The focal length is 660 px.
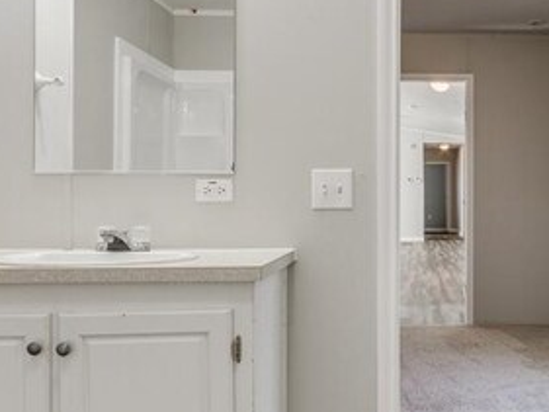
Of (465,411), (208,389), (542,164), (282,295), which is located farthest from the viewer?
(542,164)

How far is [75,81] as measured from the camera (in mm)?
2155

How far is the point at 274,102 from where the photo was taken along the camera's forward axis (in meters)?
2.08

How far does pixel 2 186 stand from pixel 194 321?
92cm

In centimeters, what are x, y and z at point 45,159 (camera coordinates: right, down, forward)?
(-70, -15, 216)

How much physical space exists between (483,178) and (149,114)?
3562mm

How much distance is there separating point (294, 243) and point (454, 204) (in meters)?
14.5

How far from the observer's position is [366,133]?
2.04 metres

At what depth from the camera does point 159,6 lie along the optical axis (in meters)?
2.12

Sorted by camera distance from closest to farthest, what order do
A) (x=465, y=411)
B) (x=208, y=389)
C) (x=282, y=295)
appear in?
(x=208, y=389) < (x=282, y=295) < (x=465, y=411)

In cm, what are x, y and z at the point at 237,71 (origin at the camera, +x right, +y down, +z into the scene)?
(-11, -42, 209)

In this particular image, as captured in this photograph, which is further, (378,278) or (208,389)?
(378,278)

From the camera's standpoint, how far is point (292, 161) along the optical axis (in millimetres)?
2075

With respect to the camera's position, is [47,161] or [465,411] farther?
[465,411]

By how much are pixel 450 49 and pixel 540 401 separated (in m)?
2.96

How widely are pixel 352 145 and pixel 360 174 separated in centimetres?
10

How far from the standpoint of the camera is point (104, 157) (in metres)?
2.14

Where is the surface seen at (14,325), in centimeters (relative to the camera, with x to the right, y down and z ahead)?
(-60, 28, 165)

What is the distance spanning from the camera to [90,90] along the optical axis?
2153mm

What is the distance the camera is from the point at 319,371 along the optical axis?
208 centimetres

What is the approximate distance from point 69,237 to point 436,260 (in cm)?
849

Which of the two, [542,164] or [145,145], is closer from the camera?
[145,145]

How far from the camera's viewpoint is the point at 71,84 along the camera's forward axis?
7.07ft
